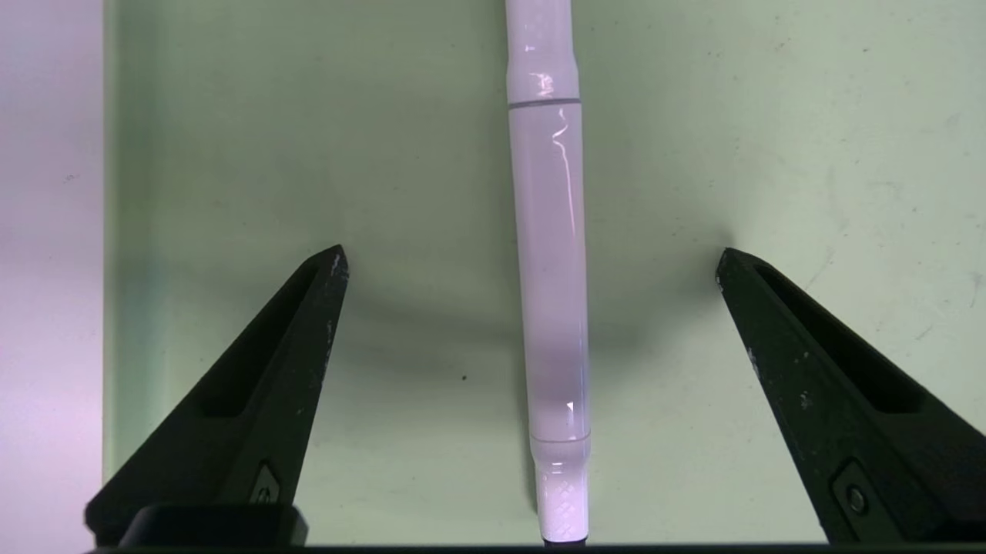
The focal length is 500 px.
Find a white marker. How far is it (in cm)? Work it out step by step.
Pixel: (542, 71)
Edges: (521, 272), (585, 268)
Span in the image = √((585 - 521)² + (272 - 268)²) = 64 px
Real span ≈ 1.4 cm
Depth = focal length · real span / span in the image = 500 · 1.4 / 64 = 10.9 cm
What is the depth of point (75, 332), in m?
0.129
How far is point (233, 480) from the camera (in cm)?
6.6
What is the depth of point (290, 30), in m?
0.104
